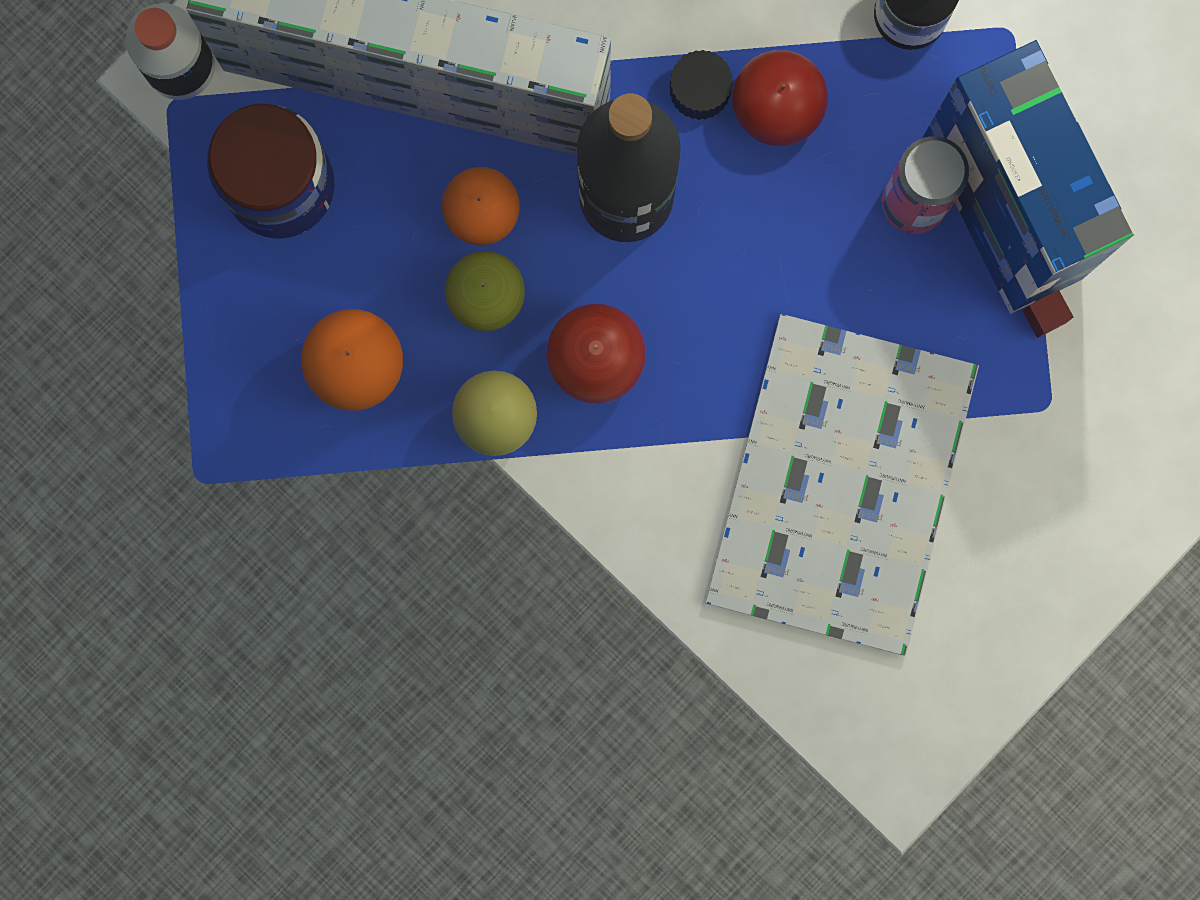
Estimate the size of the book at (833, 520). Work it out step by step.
True size ≈ 23.7 cm
Endpoints: (805, 629), (880, 340)
Apparent size = sqrt((880 - 805)^2 + (629 - 340)^2) = 299 px
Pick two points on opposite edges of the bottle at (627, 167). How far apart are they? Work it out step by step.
True size ≈ 7.3 cm
Endpoints: (578, 167), (678, 167)
Apparent size = 678 - 578 = 100 px
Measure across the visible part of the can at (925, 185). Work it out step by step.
True size ≈ 5.1 cm
Endpoints: (896, 166), (952, 204)
Apparent size = sqrt((952 - 896)^2 + (204 - 166)^2) = 68 px
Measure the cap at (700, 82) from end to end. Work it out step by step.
True size ≈ 5.4 cm
Endpoints: (695, 118), (706, 51)
Apparent size = sqrt((706 - 695)^2 + (118 - 51)^2) = 68 px
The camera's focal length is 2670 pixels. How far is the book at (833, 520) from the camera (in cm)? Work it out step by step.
Depth = focal length * true size / apparent size = 2670 * 23.7 / 299 = 211.6 cm
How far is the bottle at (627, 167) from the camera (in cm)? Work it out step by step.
Depth = focal length * true size / apparent size = 2670 * 7.3 / 100 = 194.9 cm
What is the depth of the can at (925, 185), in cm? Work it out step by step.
Depth = focal length * true size / apparent size = 2670 * 5.1 / 68 = 200.2 cm
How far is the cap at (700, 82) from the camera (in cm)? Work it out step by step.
Depth = focal length * true size / apparent size = 2670 * 5.4 / 68 = 212.0 cm
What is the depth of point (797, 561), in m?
2.107
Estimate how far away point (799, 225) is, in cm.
214.1
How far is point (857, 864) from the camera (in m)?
2.739
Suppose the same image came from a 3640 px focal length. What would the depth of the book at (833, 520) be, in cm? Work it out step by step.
Depth = focal length * true size / apparent size = 3640 * 23.7 / 299 = 288.5 cm
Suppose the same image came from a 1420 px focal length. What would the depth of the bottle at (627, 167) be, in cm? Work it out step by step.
Depth = focal length * true size / apparent size = 1420 * 7.3 / 100 = 103.7 cm
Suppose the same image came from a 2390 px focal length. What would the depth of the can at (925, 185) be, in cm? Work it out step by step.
Depth = focal length * true size / apparent size = 2390 * 5.1 / 68 = 179.2 cm
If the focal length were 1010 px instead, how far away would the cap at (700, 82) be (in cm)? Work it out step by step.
Depth = focal length * true size / apparent size = 1010 * 5.4 / 68 = 80.2 cm
